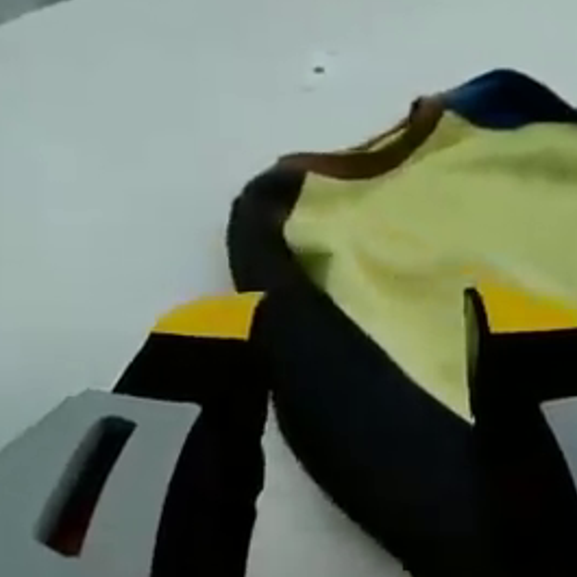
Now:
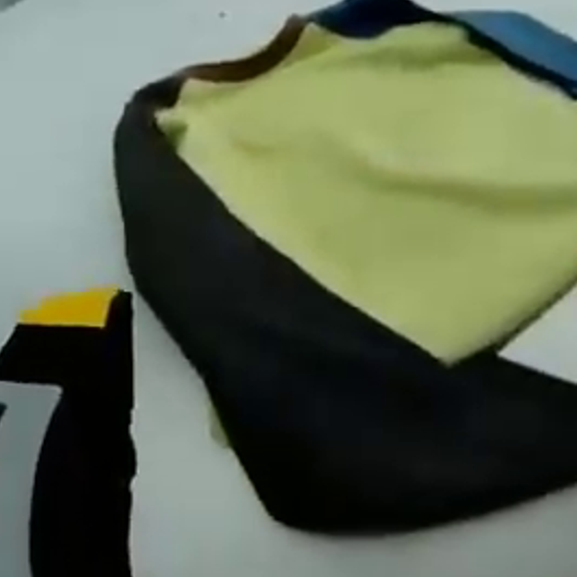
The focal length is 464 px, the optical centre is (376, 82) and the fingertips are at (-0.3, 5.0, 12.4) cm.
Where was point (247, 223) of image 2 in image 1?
[402, 366]
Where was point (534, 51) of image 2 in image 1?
out of view
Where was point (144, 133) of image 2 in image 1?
[267, 244]
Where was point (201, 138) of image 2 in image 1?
[334, 253]
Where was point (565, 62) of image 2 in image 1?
out of view
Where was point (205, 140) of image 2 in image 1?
[339, 255]
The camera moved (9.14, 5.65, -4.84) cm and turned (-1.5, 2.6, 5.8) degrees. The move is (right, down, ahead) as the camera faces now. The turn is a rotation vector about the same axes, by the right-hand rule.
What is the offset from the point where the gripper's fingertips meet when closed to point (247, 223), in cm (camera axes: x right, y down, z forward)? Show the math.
In image 1: (402, 366)
Lens distortion: too large to triangulate
Depth ≈ 22.4 cm
Right of the camera ≈ -6.6 cm
Down from the camera ≈ 7.2 cm
From the fingertips = (right, down, depth) - fingertips = (-6.6, 7.2, 22.4) - (-0.3, 5.0, 12.4) = (-6.3, 2.2, 10.0) cm
Would closing now pinch that exact spot? no
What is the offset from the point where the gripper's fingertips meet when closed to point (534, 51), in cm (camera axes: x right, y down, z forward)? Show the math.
In image 1: out of view, so can't triangulate
Depth ≈ 34.2 cm
Right of the camera ≈ 12.2 cm
Down from the camera ≈ -2.4 cm
From the fingertips = (right, down, depth) - fingertips = (12.2, -2.4, 34.2) - (-0.3, 5.0, 12.4) = (12.5, -7.4, 21.8) cm
Would closing now pinch that exact spot? no
